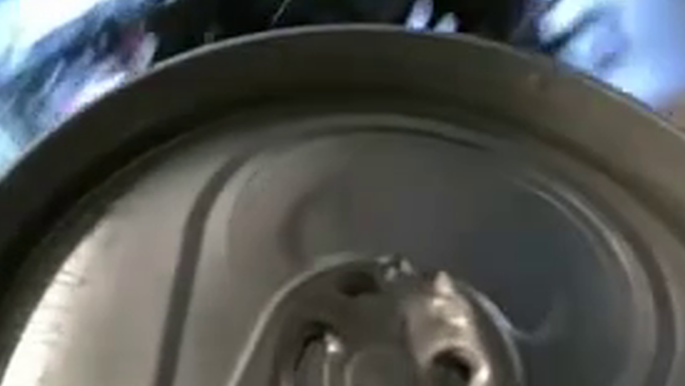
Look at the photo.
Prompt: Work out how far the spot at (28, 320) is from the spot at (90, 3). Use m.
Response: 3.660 m

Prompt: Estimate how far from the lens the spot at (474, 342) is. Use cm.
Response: 7.1 cm

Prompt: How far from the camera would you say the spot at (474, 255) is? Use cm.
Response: 7.7 cm

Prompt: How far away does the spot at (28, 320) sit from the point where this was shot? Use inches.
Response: 2.8 in

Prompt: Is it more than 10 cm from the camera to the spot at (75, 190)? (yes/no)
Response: No

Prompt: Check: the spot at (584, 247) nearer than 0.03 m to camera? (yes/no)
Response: No

